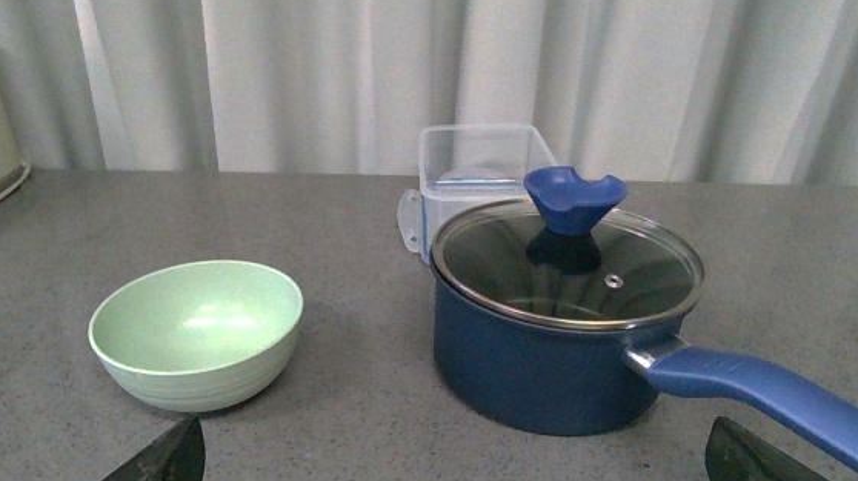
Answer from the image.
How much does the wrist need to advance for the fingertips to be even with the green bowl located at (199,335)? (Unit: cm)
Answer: ~30.0 centimetres
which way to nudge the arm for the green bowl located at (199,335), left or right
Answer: left
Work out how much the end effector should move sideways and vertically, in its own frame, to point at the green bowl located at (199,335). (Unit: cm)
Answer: left: 15.2 centimetres; down: 18.3 centimetres
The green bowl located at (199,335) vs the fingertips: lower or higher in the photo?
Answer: higher
